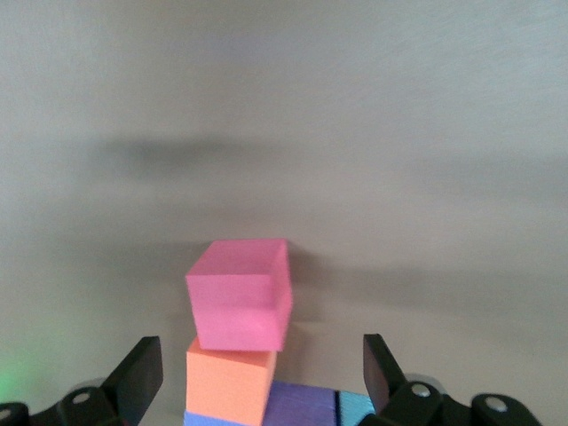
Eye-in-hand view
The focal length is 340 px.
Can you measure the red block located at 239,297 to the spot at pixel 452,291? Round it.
About 0.17m.

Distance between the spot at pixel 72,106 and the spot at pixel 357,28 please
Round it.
About 0.22m.

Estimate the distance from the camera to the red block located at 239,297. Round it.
About 0.22m.

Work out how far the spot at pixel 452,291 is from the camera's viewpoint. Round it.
About 0.27m.

